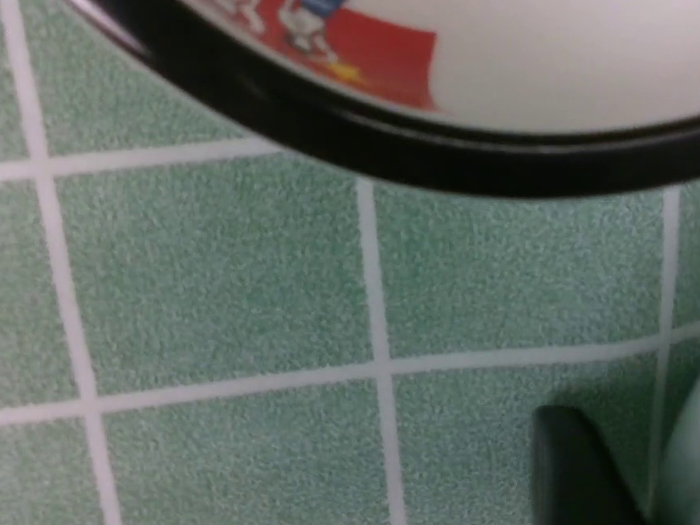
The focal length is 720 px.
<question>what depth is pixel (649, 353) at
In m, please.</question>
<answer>0.123 metres.</answer>
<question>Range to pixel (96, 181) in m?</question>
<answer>0.113 metres.</answer>
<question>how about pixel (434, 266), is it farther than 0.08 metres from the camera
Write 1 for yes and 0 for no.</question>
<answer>1</answer>
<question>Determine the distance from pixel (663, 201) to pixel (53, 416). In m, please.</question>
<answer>0.105 metres.</answer>
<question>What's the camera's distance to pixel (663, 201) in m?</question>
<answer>0.117 metres.</answer>
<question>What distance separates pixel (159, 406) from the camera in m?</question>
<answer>0.121 metres.</answer>
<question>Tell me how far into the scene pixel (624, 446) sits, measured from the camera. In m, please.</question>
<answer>0.126 metres.</answer>
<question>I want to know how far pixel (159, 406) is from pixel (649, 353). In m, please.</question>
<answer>0.083 metres.</answer>
